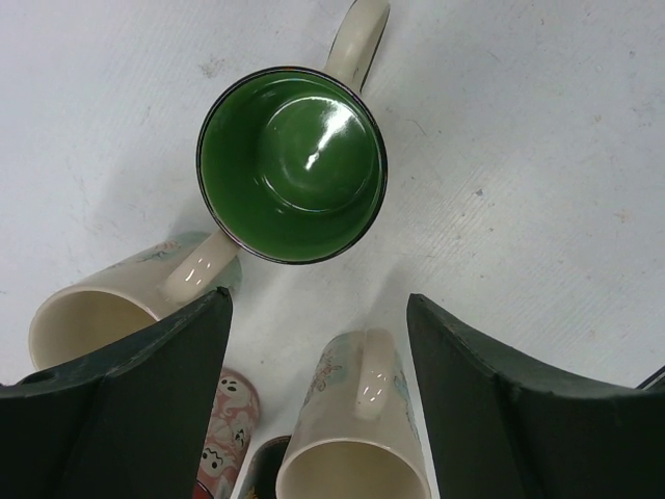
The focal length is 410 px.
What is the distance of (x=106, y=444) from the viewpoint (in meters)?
0.070

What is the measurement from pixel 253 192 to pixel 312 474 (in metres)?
0.196

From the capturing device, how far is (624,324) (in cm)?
33.3

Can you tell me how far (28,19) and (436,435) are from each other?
15.39 inches

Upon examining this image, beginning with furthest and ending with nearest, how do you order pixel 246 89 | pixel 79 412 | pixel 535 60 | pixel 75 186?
pixel 75 186
pixel 535 60
pixel 246 89
pixel 79 412

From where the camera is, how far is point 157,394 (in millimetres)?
89

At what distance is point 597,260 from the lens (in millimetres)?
319

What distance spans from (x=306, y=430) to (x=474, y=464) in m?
0.186

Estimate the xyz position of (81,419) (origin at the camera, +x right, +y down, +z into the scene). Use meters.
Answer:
(-0.039, 0.026, 0.063)

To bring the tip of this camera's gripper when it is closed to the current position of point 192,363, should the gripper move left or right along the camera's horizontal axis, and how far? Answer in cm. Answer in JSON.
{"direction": "left", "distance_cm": 3.3}

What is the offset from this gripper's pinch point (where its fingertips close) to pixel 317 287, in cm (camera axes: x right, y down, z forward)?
(-0.6, 1.1, 20.0)

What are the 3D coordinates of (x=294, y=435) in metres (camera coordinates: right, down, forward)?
(-0.023, 0.114, 0.257)

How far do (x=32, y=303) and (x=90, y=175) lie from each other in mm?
147

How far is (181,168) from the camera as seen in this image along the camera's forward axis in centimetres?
32.8

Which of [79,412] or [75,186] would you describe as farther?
[75,186]

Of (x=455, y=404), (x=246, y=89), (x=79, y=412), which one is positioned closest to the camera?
(x=79, y=412)

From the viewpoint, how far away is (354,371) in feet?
0.926

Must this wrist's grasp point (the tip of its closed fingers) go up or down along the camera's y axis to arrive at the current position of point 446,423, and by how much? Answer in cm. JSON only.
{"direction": "down", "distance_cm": 2.4}

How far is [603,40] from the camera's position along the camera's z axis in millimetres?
271

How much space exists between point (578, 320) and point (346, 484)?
0.228 metres

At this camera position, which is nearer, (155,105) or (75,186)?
(155,105)

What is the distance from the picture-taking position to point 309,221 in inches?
11.71

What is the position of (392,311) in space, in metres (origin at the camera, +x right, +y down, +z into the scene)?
(0.053, 0.049, 0.350)

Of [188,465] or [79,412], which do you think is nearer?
[79,412]

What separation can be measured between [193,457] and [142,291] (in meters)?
0.121

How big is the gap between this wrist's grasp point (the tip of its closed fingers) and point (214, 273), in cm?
9.7

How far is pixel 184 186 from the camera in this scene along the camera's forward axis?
1.091ft
